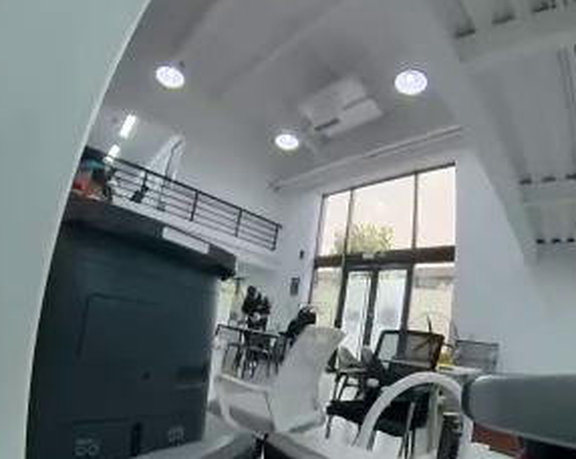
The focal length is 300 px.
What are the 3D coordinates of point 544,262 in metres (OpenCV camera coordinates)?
(3.700, 0.332, 3.726)

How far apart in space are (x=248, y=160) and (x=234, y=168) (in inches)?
17.34

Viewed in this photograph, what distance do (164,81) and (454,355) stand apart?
6588mm

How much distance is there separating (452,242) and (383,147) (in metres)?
2.094

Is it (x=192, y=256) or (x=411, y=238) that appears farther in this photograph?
(x=411, y=238)

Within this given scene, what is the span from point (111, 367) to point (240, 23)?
5.101m

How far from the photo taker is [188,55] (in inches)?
190.23

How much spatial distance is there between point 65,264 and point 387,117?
6089mm

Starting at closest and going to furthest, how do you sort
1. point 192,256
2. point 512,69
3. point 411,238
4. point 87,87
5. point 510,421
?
point 510,421 → point 87,87 → point 192,256 → point 512,69 → point 411,238

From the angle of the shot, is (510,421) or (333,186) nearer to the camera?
(510,421)

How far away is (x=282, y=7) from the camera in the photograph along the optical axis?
3.959 metres

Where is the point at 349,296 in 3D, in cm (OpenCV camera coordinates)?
(123.2, 131.5, 588.9)

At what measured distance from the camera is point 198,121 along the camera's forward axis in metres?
6.062

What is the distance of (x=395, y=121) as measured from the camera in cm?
554.6

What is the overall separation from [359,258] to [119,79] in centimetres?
565.2

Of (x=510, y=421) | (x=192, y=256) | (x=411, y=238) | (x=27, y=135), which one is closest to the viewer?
(x=510, y=421)

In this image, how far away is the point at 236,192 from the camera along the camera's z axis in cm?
667.6

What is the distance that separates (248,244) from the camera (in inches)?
266.10

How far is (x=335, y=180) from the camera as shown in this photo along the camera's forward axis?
682.2 cm

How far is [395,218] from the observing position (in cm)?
571.0

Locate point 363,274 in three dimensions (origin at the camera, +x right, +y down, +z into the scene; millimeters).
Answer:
(1479, 857, 5829)

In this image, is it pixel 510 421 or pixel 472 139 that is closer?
pixel 510 421

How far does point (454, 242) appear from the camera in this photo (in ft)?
15.779
